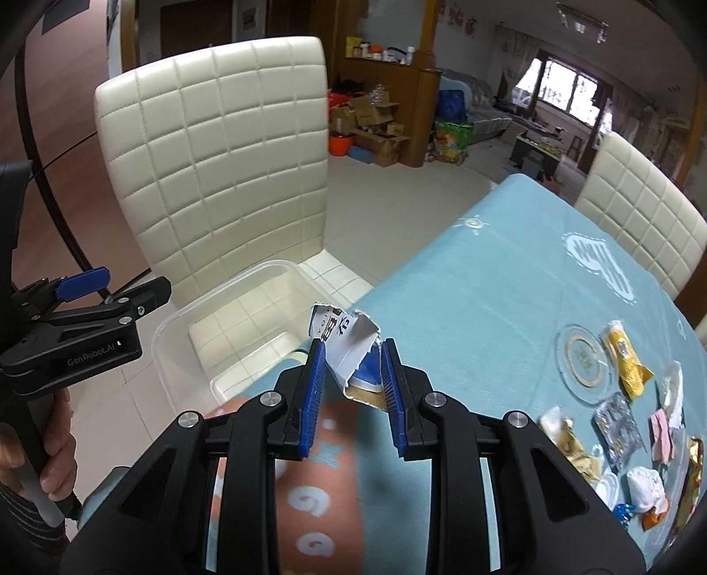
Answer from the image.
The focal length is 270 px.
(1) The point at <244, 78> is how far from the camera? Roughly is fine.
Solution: 31 cm.
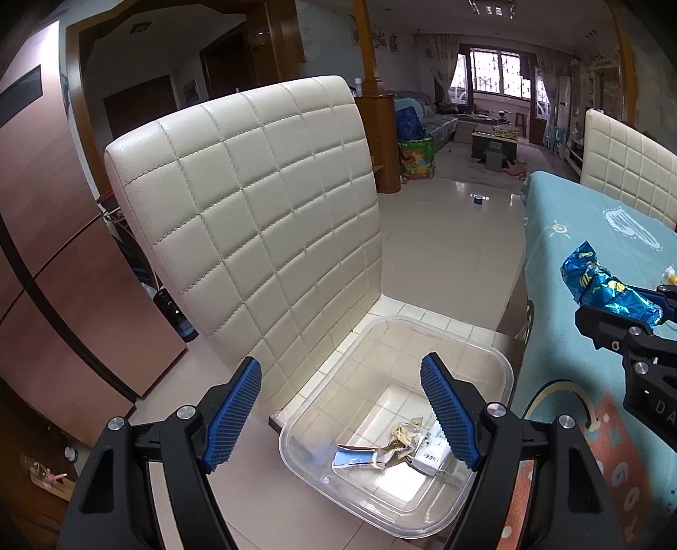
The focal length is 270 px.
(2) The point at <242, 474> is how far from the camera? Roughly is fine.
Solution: 67 cm.
